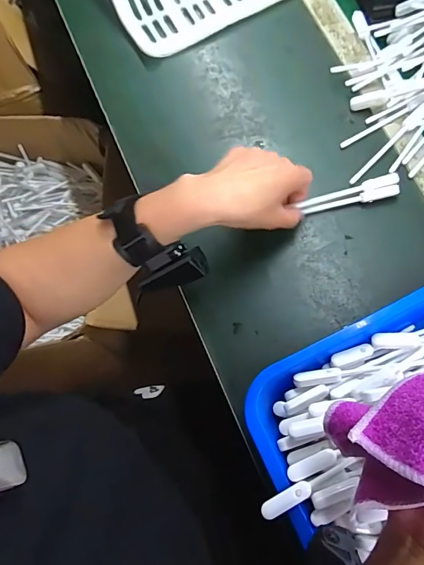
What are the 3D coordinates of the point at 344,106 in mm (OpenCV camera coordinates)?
(170, -211, 486)

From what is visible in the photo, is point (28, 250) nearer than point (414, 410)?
No

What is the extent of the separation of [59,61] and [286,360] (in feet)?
3.498

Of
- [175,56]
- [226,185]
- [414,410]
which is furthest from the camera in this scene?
[175,56]

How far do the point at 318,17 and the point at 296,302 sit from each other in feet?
1.289

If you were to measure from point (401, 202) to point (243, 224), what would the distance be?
20.2 centimetres

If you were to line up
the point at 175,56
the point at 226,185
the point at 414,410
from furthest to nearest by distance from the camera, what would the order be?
1. the point at 175,56
2. the point at 226,185
3. the point at 414,410

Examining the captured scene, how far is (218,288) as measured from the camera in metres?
0.441

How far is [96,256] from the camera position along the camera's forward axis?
0.392m

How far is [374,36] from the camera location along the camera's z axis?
503 millimetres

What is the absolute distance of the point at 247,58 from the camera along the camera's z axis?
1.766 feet

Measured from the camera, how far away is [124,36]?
1.876 ft

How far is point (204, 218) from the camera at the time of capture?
1.194ft

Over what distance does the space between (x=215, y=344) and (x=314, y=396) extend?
12.0cm

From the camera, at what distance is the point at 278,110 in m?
0.503

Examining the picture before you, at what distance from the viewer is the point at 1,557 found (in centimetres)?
20.6

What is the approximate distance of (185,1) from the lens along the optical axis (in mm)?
574

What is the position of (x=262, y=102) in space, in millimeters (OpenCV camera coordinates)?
(72, -216, 509)

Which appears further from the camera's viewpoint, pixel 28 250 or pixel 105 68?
pixel 105 68

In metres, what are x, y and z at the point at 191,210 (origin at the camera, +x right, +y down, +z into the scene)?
(-0.010, -0.058, 0.362)

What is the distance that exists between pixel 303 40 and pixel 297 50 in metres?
0.022

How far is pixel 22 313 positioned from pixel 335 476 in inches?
12.39
